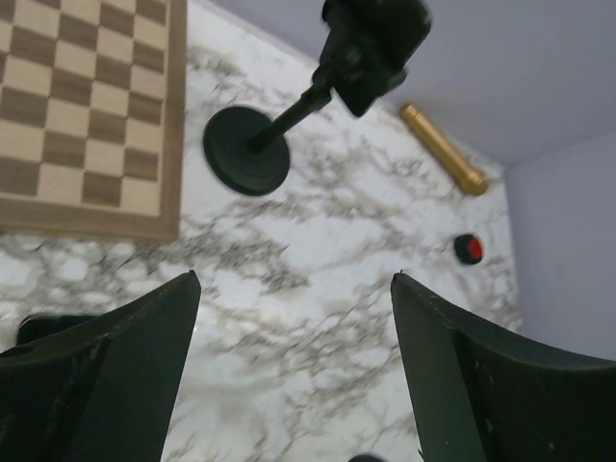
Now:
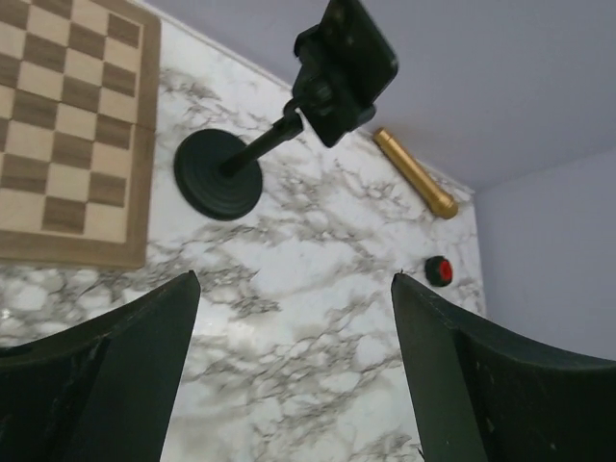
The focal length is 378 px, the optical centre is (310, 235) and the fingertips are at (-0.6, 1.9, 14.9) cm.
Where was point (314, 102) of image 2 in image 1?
[343, 67]
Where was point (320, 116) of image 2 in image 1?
[349, 83]
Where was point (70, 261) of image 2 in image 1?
[109, 233]
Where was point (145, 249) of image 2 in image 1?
[178, 224]
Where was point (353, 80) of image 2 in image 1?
[383, 41]
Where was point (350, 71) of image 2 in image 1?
[380, 33]
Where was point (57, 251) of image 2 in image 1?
[96, 224]
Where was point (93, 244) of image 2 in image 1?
[130, 218]
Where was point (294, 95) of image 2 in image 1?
[321, 62]
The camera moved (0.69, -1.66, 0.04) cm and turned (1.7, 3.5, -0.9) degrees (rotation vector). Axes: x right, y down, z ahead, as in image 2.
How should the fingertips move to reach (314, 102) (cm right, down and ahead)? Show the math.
In image 1: (343, 67)
Lens distortion: small
Corrected for the turn = (343, 67) rotated by (-1.7, -3.5, 0.9) degrees = (322, 81)
Disparity in y = 81 - 102 = -21 px
Pixels from centre = 81 - 235 = -154 px
Depth = (focal length × move down - pixels from centre × move ahead) / disparity = (378 × (-1.66) - (-154) × 0.04) / (-21) = (-627.48 - (-6.16)) / (-21) = -621.32 / (-21) = 29.6 cm
Right of the camera = (x - centre x) × depth / focal length = (314 - 310) × 29.6 / 378 = 0.3 cm
Down from the camera = (y - centre y) × depth / focal length = (102 - 235) × 29.6 / 378 = -10.4 cm
Offset = (right, down, depth) - fingertips = (0.3, -10.4, 29.6) - (-0.6, 1.9, 14.9) = (0.9, -12.3, 14.7) cm
Would closing now pinch that exact spot? no
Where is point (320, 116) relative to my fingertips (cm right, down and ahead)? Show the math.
In image 1: (349, 83)
Lens distortion: small
Corrected for the turn = (349, 83) rotated by (-1.7, -3.5, 0.9) degrees = (328, 97)
Disparity in y = 97 - 116 = -19 px
Pixels from centre = 97 - 235 = -138 px
Depth = (focal length × move down - pixels from centre × move ahead) / disparity = (378 × (-1.66) - (-138) × 0.04) / (-19) = (-627.48 - (-5.52)) / (-19) = -621.96 / (-19) = 32.7 cm
Right of the camera = (x - centre x) × depth / focal length = (320 - 310) × 32.7 / 378 = 0.9 cm
Down from the camera = (y - centre y) × depth / focal length = (116 - 235) × 32.7 / 378 = -10.3 cm
Offset = (right, down, depth) - fingertips = (0.9, -10.3, 32.7) - (-0.6, 1.9, 14.9) = (1.5, -12.2, 17.8) cm
Would closing now pinch that exact spot? no
